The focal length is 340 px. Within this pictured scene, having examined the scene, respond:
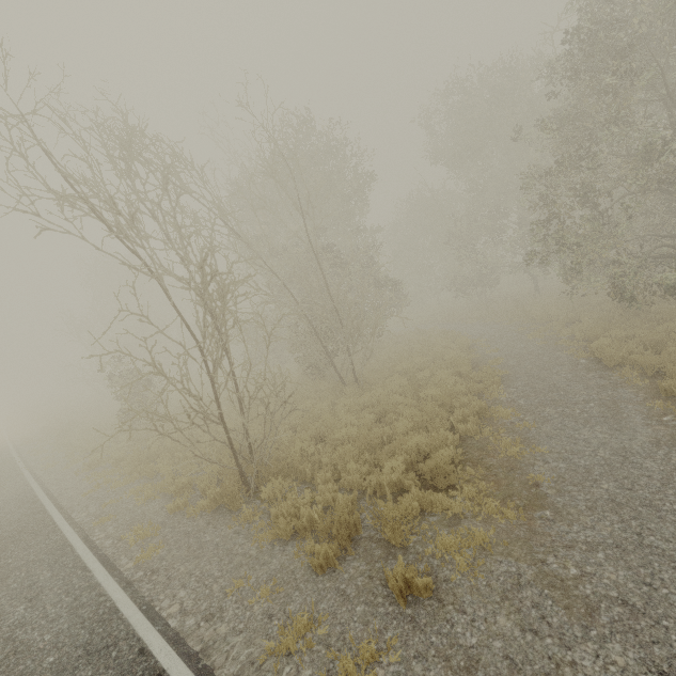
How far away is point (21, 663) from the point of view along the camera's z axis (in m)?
4.57

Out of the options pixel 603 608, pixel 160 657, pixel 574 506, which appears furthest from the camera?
pixel 574 506

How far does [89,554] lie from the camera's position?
688cm

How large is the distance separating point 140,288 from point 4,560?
110ft

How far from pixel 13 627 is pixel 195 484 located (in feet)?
13.5

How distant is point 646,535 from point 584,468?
165 cm

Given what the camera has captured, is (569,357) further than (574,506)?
Yes

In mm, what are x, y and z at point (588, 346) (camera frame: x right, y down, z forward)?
(8232, 286, 11186)

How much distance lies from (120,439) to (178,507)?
28.3 feet

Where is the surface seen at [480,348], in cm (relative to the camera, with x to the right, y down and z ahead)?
(669, 51, 1606)

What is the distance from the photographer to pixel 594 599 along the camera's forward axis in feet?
12.1

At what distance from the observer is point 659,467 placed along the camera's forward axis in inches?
221

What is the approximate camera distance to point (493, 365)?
513 inches

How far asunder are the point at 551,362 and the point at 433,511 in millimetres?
8464

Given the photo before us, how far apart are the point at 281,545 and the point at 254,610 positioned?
120 cm

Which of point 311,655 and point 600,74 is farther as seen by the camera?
point 600,74

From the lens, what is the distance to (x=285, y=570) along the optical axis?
5.28 metres

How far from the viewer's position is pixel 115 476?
11.4 metres

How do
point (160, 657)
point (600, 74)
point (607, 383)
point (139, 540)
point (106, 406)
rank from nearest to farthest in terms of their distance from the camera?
1. point (160, 657)
2. point (139, 540)
3. point (607, 383)
4. point (600, 74)
5. point (106, 406)

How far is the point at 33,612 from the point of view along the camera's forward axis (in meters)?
5.53

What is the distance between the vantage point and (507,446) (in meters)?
7.30

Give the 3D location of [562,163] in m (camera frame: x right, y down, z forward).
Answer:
(7.96, -6.17, 12.12)

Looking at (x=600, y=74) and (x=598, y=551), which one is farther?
(x=600, y=74)
